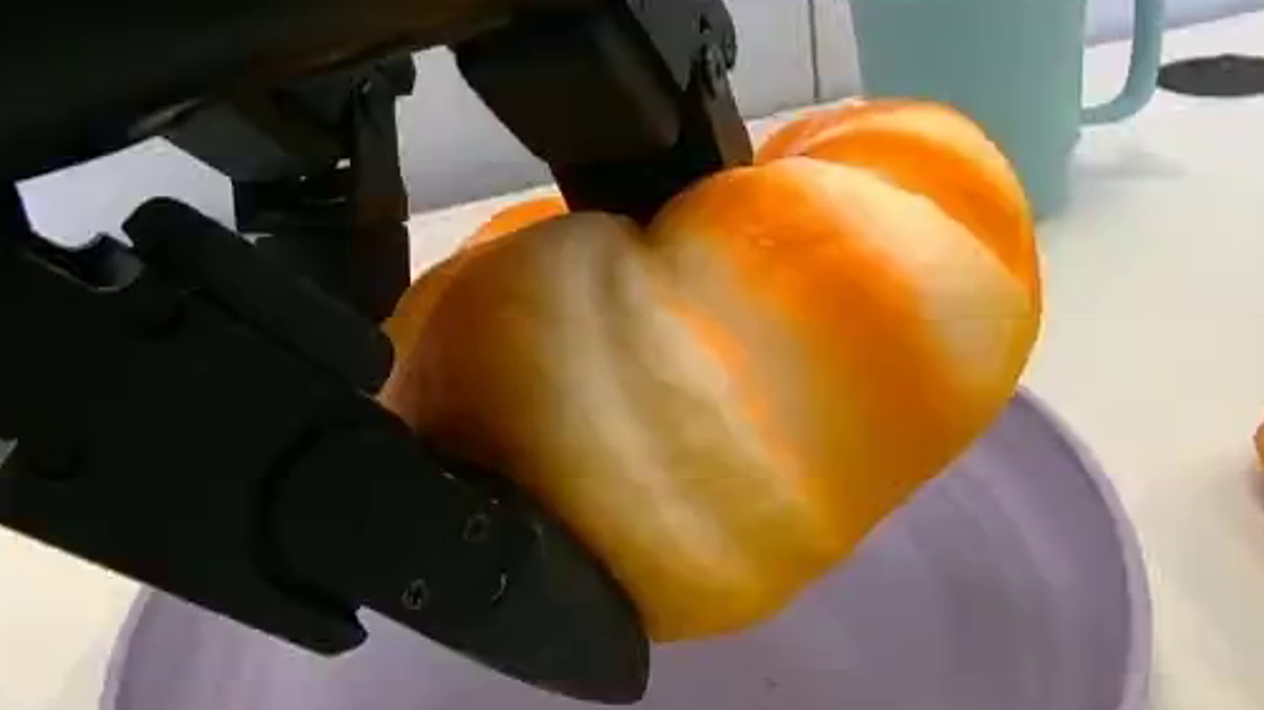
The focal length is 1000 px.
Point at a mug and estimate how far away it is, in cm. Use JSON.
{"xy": [965, 11], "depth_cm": 32.7}
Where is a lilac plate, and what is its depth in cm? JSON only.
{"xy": [950, 691], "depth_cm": 18.9}
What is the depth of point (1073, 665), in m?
0.178
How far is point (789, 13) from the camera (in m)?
0.508
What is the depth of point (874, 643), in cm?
20.4
